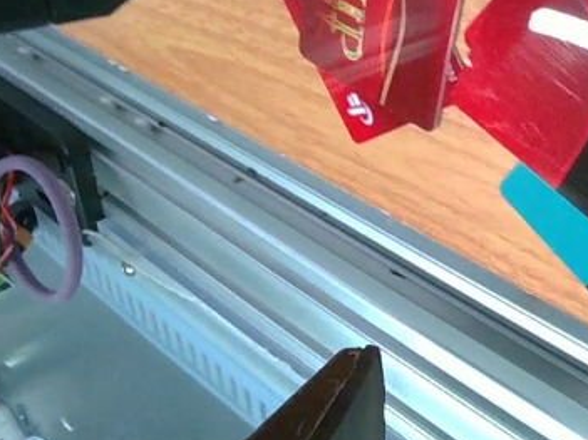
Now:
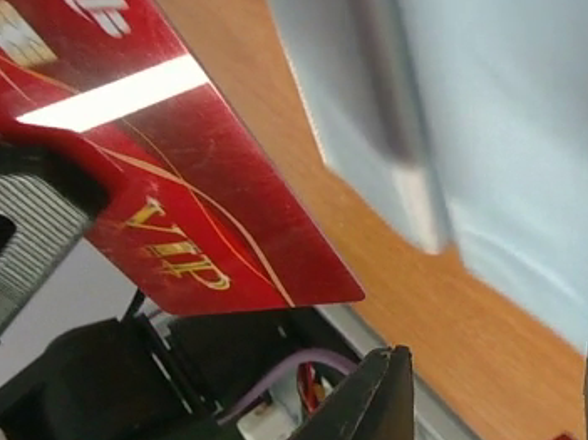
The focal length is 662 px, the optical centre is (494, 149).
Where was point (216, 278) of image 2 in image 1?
moved
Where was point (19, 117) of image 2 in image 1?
out of view
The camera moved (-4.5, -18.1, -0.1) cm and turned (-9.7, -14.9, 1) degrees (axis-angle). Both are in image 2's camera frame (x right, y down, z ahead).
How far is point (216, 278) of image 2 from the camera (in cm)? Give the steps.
Match in image 1: it moved, so can't triangulate
Depth ≈ 14.1 cm
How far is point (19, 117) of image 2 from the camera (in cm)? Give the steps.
Match in image 1: out of view, so can't triangulate
Depth ≈ 11.3 cm
